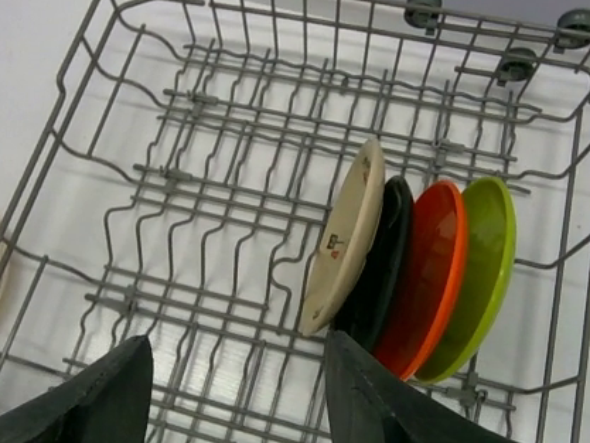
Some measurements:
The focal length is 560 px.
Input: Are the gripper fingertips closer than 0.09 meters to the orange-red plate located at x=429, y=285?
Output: no
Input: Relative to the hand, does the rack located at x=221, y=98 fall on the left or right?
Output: left
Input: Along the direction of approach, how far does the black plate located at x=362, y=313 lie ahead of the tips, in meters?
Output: about 0.125 meters
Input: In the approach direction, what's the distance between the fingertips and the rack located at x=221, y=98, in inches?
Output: about 15.5 inches
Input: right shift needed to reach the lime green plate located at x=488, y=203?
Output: yes
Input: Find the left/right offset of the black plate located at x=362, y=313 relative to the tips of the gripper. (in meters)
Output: 0.072 meters to the right
